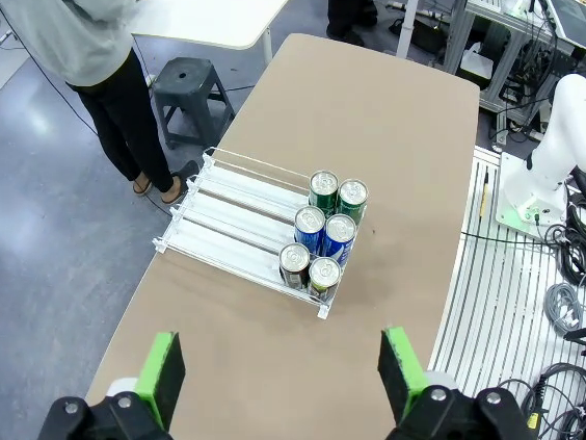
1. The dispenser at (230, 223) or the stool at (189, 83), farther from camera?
the stool
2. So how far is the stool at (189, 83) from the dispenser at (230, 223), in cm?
111.1 cm
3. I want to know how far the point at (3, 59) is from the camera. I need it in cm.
258.5 cm
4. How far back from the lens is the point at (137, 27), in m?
1.126 m
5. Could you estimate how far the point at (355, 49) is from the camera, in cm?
101.9 cm
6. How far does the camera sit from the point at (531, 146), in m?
1.927 m
